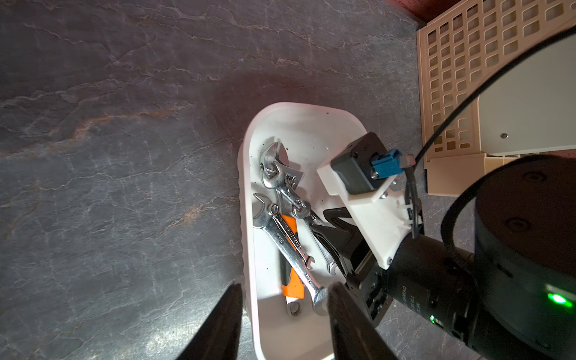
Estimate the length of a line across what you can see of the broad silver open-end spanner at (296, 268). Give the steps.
Physical size ~ 15.5 cm
Edge pixels: (261, 209), (324, 315)
Size in pixels = sqrt((324 - 261)**2 + (315 - 209)**2) = 123 px
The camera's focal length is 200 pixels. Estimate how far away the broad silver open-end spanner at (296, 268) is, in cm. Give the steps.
Depth = focal length * physical size / size in pixels = 200 * 15.5 / 123 = 25.2 cm
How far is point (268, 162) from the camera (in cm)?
24.0
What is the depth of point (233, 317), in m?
0.08
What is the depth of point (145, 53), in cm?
19.8
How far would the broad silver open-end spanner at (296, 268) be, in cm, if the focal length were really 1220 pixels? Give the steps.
Depth = focal length * physical size / size in pixels = 1220 * 15.5 / 123 = 153.7 cm
